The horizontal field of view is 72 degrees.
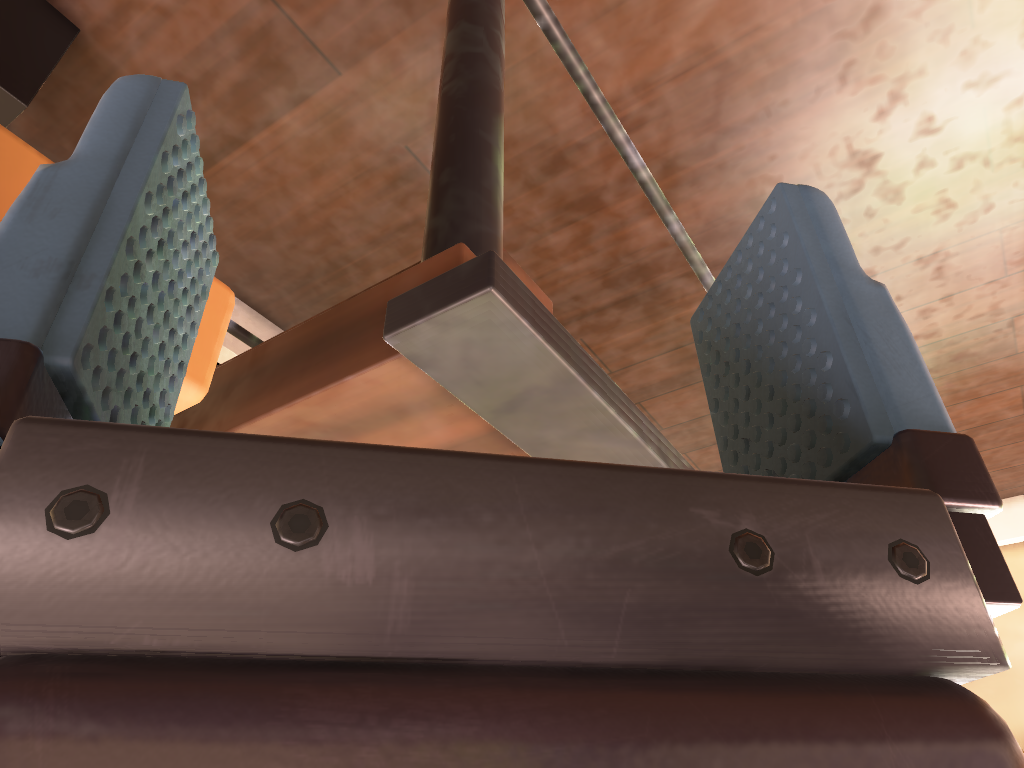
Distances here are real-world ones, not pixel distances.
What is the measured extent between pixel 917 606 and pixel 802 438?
39mm

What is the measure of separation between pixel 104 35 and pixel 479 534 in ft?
3.790

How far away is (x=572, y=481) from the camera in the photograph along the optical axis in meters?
0.070

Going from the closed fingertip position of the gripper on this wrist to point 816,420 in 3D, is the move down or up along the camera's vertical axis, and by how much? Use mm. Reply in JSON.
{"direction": "down", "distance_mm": 35}

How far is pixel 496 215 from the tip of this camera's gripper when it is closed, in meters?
0.267

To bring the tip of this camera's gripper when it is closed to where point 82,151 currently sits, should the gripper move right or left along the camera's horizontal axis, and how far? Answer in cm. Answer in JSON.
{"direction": "left", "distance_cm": 5.0}

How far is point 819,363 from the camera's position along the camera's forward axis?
4.10 inches

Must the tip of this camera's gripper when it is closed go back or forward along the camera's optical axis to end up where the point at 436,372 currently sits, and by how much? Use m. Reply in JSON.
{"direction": "forward", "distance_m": 0.149}

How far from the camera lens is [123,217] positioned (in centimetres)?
8.7

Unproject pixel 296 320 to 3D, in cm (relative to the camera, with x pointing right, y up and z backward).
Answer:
(-43.5, 12.8, -143.0)

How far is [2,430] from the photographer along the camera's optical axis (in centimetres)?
6.8

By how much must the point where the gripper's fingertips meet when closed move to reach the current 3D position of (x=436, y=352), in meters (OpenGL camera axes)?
(-0.024, -0.017, -0.139)

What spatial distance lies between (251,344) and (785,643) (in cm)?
115.5

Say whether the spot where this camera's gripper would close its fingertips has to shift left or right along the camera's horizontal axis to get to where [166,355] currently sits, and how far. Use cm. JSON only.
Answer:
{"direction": "left", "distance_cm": 4.6}

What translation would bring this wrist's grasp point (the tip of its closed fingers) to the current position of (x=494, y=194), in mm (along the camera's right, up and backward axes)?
(-5, 77, -267)

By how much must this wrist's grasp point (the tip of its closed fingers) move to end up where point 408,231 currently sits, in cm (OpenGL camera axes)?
(-17.6, 23.8, -111.2)

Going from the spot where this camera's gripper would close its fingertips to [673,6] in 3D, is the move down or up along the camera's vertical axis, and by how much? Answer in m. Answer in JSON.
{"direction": "up", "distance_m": 0.465}

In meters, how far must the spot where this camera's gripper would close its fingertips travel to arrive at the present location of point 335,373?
0.191

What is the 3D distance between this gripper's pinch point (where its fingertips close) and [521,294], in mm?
130

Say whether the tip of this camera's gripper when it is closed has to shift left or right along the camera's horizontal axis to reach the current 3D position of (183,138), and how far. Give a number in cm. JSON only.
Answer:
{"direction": "left", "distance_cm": 4.4}
